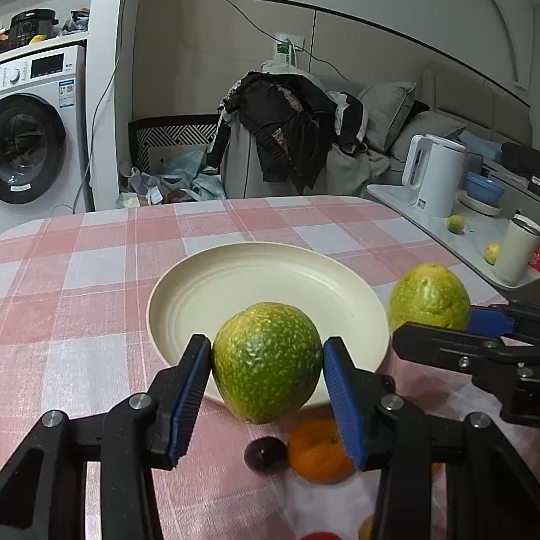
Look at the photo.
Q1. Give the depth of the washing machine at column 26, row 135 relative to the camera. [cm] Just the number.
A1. 103.8

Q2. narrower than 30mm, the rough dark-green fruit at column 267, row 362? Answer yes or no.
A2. No

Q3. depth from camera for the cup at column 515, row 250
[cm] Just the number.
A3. 47.9

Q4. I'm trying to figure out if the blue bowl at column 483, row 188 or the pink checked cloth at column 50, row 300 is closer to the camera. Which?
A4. pink checked cloth

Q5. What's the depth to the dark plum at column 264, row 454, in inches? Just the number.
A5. 5.9

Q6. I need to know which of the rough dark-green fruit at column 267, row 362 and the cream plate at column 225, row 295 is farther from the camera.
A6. cream plate

